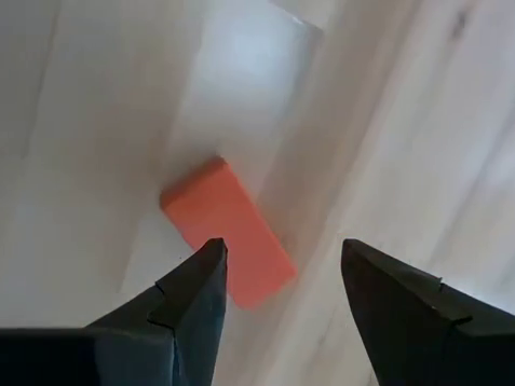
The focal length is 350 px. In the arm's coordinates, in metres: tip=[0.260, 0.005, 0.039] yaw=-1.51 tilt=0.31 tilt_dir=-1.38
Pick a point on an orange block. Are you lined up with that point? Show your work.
Orange block: at (208, 206)
Spot straight below the gripper: (253, 215)
Gap right in the picture: about -0.018 m
Gap up in the picture: about 0.005 m
Picture right, in the arm's axes = (cos(yaw), sin(yaw)) = (cos(-1.51), sin(-1.51)) = (0.061, -0.998)
Picture up, in the arm's axes = (-sin(yaw), cos(yaw)) = (0.998, 0.061)
Move = gap right * picture right + gap up * picture up = -0.018 * (0.061, -0.998) + 0.005 * (0.998, 0.061) = (0.004, 0.018) m
Target = tip + move = (0.260, 0.005) + (0.004, 0.018) = (0.264, 0.023) m
Distance to move = sqrt(0.004^2 + 0.018^2) = 0.018 m
Lined up (within 0.02 m)? 0.018 < 0.02, so yes
